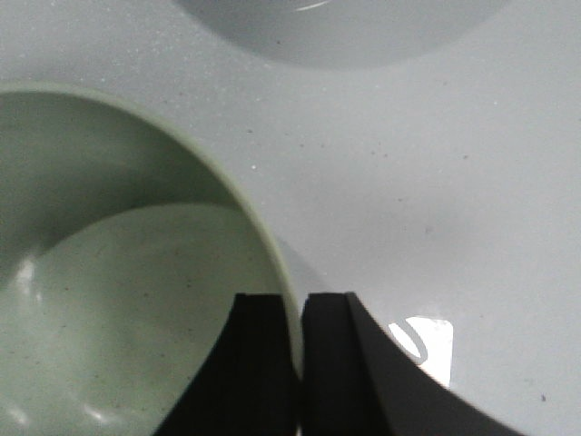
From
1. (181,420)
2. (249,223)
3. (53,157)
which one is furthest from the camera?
(249,223)

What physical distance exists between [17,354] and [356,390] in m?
0.136

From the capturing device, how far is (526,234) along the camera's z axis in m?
0.164

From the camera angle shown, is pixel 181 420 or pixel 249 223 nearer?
pixel 181 420

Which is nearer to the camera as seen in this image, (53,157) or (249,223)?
(53,157)

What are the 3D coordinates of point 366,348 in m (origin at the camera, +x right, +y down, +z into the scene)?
(0.015, 0.027, 0.086)

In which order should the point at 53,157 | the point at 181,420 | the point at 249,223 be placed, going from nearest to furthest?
the point at 181,420 < the point at 53,157 < the point at 249,223

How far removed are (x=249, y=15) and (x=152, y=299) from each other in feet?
0.362

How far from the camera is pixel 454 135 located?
0.538ft

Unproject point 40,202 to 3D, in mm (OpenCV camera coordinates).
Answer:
(-84, -2, 154)

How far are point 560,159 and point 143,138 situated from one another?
0.147 meters

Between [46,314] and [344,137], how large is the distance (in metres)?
0.128

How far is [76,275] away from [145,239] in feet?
0.095

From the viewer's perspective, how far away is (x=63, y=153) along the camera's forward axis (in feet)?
0.469

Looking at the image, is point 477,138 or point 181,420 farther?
point 477,138

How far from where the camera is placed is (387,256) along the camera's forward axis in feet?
0.546

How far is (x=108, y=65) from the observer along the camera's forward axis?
0.555ft

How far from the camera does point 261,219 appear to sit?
0.165 metres

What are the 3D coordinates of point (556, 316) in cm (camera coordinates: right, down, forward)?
(9.8, 4.0, 16.4)

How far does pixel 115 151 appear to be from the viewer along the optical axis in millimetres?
148

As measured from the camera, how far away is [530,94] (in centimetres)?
16.2

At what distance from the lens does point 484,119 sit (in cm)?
16.3

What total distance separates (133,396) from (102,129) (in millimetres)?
96
